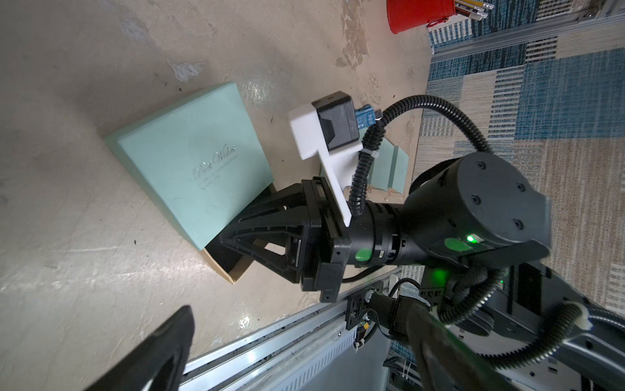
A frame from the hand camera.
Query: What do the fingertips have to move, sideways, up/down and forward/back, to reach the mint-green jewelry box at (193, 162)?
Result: It's 2.9 inches to the left, 1.4 inches up and 3.1 inches forward.
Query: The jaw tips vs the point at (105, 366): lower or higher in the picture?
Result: In the picture, the jaw tips appear higher than the point at (105, 366).
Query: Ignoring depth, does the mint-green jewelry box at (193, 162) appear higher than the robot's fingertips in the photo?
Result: Yes.
